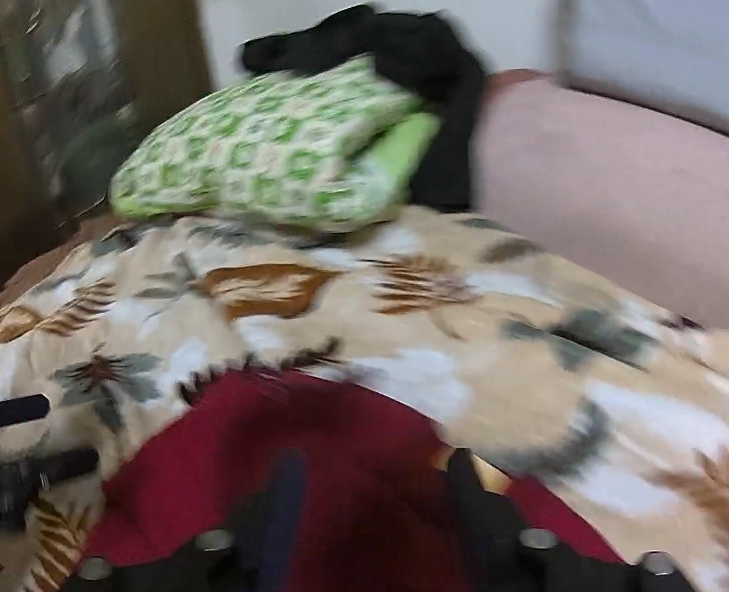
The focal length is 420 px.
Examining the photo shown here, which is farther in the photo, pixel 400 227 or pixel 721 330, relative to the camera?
pixel 400 227

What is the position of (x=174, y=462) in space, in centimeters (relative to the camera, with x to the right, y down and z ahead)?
(-13.0, 10.9, 24.5)

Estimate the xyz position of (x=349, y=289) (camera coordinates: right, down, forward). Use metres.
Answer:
(-0.014, -0.006, 0.407)

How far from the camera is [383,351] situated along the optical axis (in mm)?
361

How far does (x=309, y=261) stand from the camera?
45.9 cm

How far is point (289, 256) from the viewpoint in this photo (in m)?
0.471

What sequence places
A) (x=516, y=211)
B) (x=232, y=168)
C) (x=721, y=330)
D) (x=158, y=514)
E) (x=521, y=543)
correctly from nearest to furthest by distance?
(x=521, y=543), (x=158, y=514), (x=721, y=330), (x=516, y=211), (x=232, y=168)

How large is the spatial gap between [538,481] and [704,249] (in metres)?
0.282

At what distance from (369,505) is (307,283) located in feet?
0.833

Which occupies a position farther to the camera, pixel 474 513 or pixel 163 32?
pixel 163 32

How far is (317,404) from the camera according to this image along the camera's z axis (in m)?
0.291

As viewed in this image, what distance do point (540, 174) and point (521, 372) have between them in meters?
0.227

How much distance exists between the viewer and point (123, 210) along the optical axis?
62.6 centimetres

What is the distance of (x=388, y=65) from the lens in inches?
19.98

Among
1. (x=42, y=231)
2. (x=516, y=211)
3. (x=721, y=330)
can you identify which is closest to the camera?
(x=721, y=330)

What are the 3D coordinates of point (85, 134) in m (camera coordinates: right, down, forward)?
(-0.732, -0.461, 0.872)

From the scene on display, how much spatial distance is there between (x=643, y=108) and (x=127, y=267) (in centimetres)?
71.7

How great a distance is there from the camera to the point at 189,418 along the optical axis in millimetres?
279

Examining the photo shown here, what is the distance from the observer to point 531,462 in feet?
0.839

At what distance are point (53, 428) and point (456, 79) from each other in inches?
23.78

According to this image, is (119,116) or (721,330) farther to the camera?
(119,116)

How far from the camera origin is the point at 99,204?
3.197 ft

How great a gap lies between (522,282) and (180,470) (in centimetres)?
36.6
